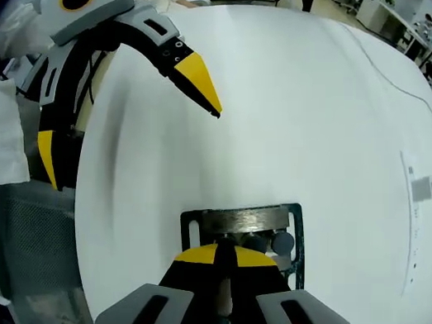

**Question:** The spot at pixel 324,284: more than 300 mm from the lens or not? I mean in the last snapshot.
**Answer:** No

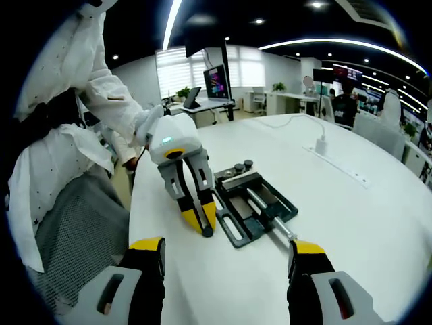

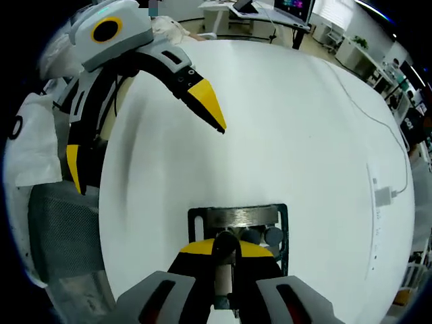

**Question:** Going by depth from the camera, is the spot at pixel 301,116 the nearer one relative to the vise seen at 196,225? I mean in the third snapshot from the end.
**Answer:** No

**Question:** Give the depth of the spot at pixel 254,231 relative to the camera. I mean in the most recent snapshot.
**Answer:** 130 mm

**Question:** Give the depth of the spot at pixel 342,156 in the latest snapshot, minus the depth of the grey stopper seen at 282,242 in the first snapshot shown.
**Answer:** 96 mm

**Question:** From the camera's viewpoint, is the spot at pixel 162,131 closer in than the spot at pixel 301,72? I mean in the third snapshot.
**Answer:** Yes

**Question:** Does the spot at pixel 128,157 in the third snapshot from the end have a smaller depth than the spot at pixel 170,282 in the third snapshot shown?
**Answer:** No

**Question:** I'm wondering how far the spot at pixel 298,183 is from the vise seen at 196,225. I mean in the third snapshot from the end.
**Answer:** 127 mm

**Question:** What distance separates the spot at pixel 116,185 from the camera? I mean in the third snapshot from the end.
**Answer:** 207 mm

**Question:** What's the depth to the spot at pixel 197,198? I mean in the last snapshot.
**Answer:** 195 mm

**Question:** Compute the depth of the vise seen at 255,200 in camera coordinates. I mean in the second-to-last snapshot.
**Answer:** 235 mm

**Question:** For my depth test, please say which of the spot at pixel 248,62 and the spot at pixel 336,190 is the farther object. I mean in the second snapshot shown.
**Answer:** The spot at pixel 248,62

